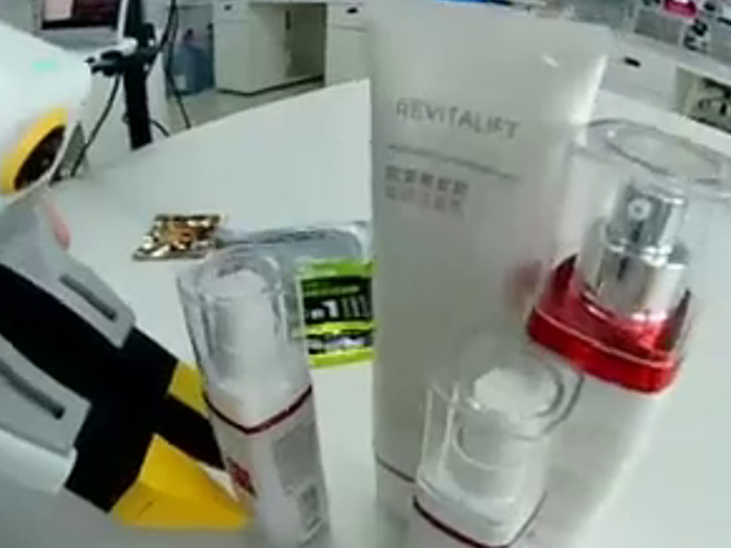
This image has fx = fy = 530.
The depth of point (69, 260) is 17.6 centimeters.
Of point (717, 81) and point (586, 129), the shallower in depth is point (586, 129).
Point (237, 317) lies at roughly 13.1 centimeters from the camera.
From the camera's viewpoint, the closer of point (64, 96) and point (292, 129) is point (64, 96).
